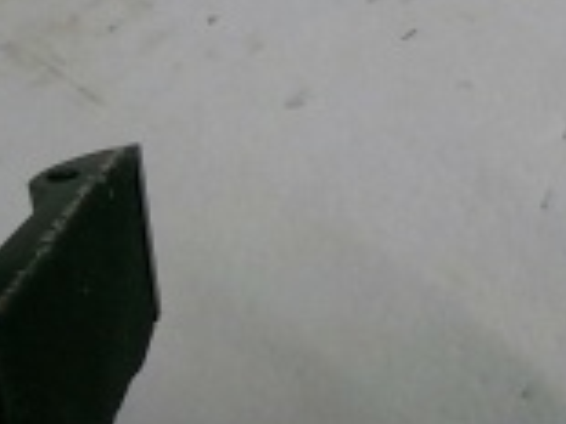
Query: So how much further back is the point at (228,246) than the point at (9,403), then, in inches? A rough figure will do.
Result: 3 inches.
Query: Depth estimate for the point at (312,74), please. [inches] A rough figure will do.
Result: 7 inches.
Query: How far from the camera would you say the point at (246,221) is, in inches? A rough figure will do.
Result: 6 inches.
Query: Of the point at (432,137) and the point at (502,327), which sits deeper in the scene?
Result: The point at (432,137).
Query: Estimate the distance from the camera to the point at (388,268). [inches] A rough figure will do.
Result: 5 inches.
